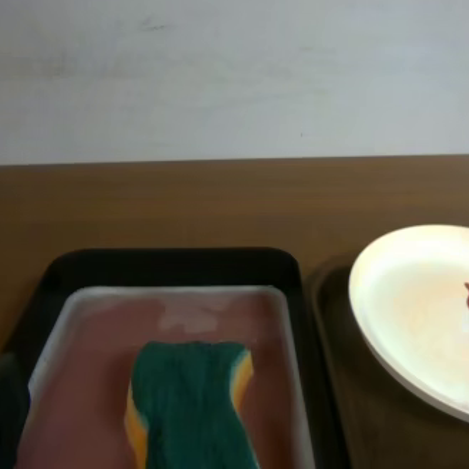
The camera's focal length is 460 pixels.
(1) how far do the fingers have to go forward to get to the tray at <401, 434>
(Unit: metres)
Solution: Approximately 0.12 m.
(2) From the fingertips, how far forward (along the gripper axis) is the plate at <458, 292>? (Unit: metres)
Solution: The plate at <458, 292> is 0.23 m ahead.
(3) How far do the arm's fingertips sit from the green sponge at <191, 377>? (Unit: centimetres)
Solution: It measures 19 cm.
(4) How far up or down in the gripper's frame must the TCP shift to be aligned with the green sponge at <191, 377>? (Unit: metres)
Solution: Shift 0.13 m down.
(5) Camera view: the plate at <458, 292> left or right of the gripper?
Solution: That's right.
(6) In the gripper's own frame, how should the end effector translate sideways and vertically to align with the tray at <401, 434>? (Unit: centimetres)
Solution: The in-plane displacement from the gripper axis to the tray at <401, 434> amounts to 9 cm right and 17 cm down.
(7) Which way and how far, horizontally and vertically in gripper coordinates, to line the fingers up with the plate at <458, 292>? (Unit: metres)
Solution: The gripper should go 0.16 m right and 0.15 m down.
